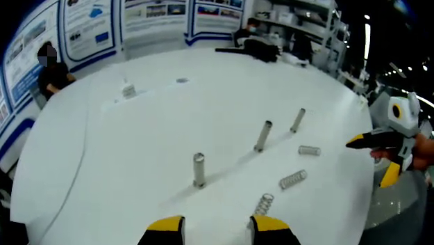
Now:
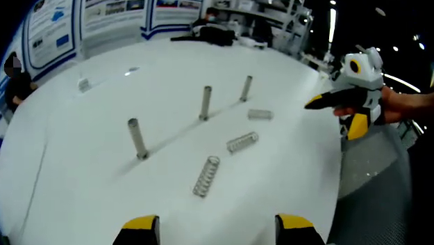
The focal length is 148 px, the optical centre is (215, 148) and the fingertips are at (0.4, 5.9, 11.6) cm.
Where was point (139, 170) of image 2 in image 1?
[197, 198]
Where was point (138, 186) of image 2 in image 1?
[194, 214]
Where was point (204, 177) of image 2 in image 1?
[258, 213]
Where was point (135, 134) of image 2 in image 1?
[199, 167]
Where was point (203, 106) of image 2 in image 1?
[260, 140]
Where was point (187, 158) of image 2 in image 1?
[243, 192]
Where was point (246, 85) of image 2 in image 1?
[298, 117]
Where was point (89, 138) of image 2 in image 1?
[137, 153]
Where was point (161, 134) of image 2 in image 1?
[217, 163]
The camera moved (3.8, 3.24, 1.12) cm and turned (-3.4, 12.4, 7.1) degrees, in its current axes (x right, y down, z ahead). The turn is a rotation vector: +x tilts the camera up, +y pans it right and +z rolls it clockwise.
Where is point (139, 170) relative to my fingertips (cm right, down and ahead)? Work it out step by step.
Match in image 1: (197, 198)
Lens distortion: too large to triangulate
Estimated depth ≈ 16.4 cm
Right of the camera ≈ -9.3 cm
Down from the camera ≈ 2.7 cm
Offset = (right, down, depth) - fingertips = (-9.3, 2.7, 16.4) - (0.4, 5.9, 11.6) = (-9.7, -3.2, 4.8) cm
Would closing now pinch that exact spot? no
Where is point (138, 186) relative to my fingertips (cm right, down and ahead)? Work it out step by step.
Match in image 1: (194, 214)
Lens distortion: too large to triangulate
Estimated depth ≈ 15.0 cm
Right of the camera ≈ -8.9 cm
Down from the camera ≈ 4.4 cm
Offset = (right, down, depth) - fingertips = (-8.9, 4.4, 15.0) - (0.4, 5.9, 11.6) = (-9.3, -1.5, 3.4) cm
Would closing now pinch that exact spot? no
